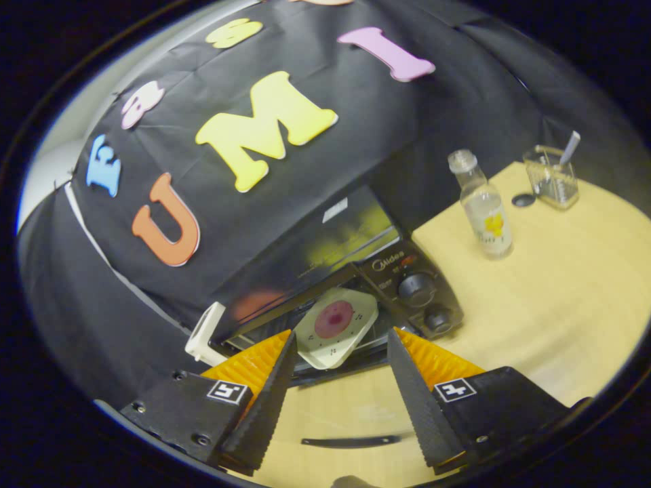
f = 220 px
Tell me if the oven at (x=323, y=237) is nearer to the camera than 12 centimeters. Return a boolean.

false

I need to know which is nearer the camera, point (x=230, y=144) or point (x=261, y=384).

point (x=261, y=384)

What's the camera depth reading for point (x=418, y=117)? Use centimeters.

approximately 44.1 centimeters

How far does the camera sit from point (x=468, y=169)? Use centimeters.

approximately 22.0 centimeters

